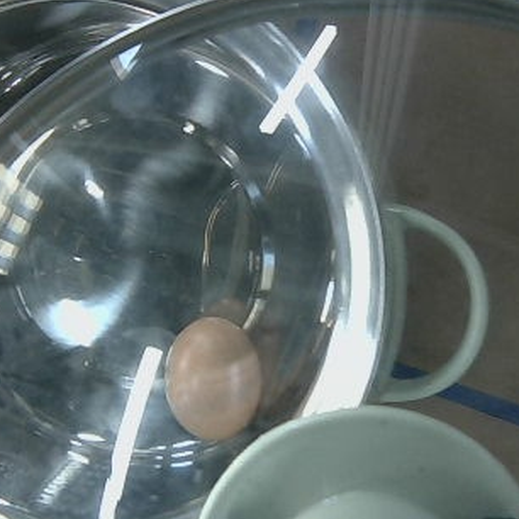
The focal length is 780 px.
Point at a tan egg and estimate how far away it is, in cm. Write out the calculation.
Pixel: (214, 363)
Edges: (213, 318), (213, 440)
Size in pixels = 440 - 318 = 122 px
Actual size ≈ 4.5 cm
Distance from the camera = focal length · actual size / size in pixels = 780 · 4.5 / 122 = 28.8 cm
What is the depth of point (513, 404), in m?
0.403
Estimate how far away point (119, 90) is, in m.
0.205
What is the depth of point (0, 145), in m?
0.196
